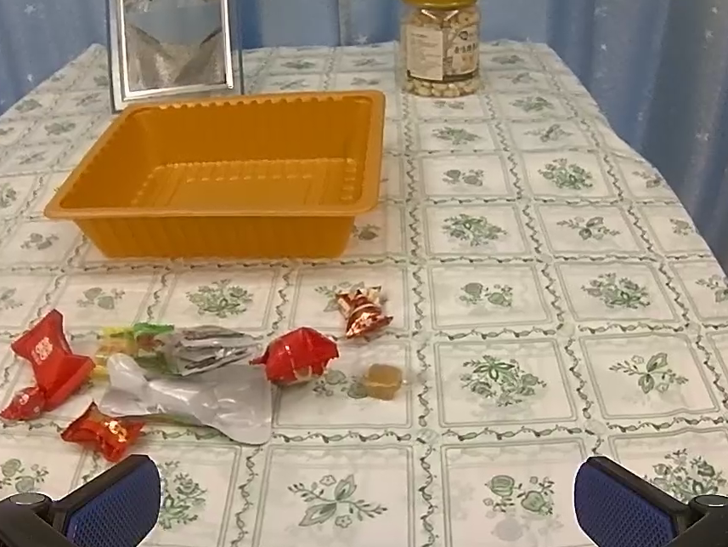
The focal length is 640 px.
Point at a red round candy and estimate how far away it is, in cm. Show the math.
Location: (298, 359)
Edges: (264, 368), (335, 342)
Apparent span = √((335 - 264)² + (368 - 342)²) = 76 px
True span ≈ 4.5 cm
Distance = focal length × true span / apparent span = 640 × 4.5 / 76 = 37.9 cm
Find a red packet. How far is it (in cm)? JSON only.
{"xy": [52, 359], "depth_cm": 39.9}
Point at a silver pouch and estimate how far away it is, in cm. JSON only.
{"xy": [192, 397], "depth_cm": 37.4}
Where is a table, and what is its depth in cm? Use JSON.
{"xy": [540, 248], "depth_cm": 51.2}
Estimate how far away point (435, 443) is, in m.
0.368
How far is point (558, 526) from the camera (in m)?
0.317
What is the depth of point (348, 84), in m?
0.804
